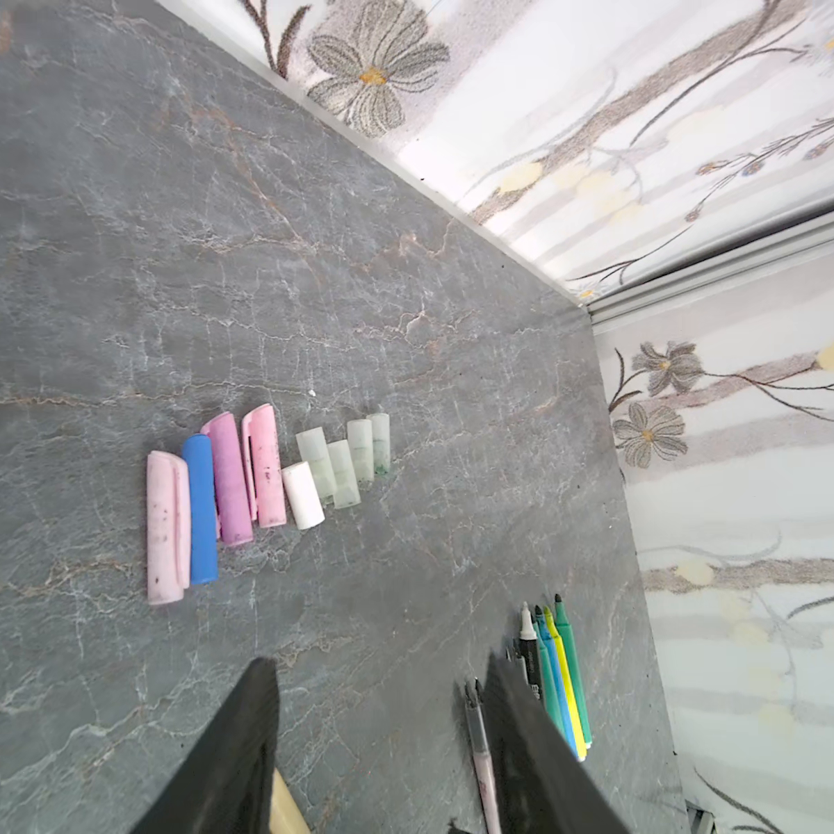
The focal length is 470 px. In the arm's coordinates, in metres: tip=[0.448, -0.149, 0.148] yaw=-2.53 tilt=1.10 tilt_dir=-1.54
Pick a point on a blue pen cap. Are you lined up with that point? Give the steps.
Blue pen cap: pixel (197, 450)
Spot straight below the gripper: (119, 649)
Gap right in the image ≈ 0.011 m
Gap up in the image ≈ 0.074 m
Image right, in the arm's axes = (cos(yaw), sin(yaw)) = (cos(-2.53), sin(-2.53)) = (-0.819, -0.574)
Image up, in the arm's axes = (-sin(yaw), cos(yaw)) = (0.574, -0.819)
Move = gap right × image right + gap up × image up = 0.011 × (-0.819, -0.574) + 0.074 × (0.574, -0.819) = (0.033, -0.067) m
Target = tip + move = (0.448, -0.149) + (0.033, -0.067) = (0.481, -0.216) m
Distance to move = √(0.033² + (-0.067)²) = 0.075 m
Lined up (within 0.02 m)? 0.075 ≥ 0.02, so no
